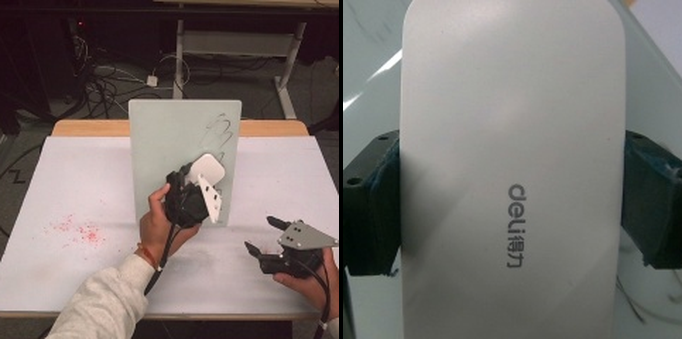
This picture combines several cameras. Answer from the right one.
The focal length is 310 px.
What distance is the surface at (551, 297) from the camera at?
About 9 centimeters.

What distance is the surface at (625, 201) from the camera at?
About 8 centimeters.

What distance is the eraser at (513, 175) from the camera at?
About 8 centimeters.

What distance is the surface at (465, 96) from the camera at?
About 8 centimeters.

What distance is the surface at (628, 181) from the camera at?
About 8 centimeters.

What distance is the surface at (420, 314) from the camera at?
About 8 centimeters.

